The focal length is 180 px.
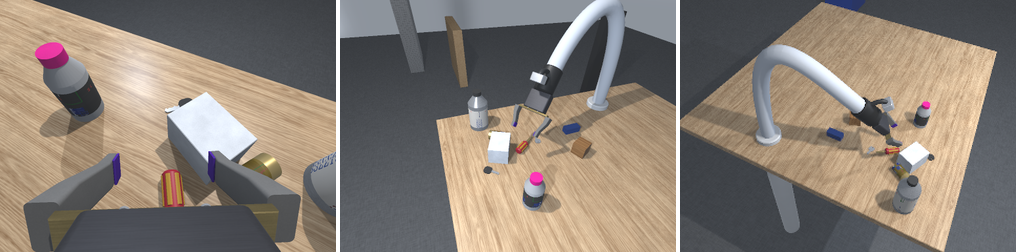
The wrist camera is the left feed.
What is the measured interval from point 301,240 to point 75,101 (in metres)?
0.312

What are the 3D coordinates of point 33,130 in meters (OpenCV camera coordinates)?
(-0.205, 0.006, 0.273)

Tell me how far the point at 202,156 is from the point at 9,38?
1.622 feet

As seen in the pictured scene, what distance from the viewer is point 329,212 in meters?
0.202

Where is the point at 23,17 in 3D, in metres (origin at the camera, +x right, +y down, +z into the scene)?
(-0.356, -0.269, 0.443)

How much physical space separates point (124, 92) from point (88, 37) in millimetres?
189

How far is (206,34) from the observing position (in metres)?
1.753

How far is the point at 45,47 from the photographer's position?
203mm

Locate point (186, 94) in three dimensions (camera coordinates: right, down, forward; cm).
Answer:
(3.2, -5.4, 30.3)

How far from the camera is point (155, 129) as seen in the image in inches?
10.57

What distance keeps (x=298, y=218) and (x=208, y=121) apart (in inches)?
5.93

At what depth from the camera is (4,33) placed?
16.04 inches

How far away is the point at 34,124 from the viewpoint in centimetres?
27.9

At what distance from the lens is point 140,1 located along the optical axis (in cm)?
212.8

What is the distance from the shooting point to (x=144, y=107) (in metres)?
0.290

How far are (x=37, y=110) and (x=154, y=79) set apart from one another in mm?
199

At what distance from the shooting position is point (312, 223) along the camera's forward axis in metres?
0.201
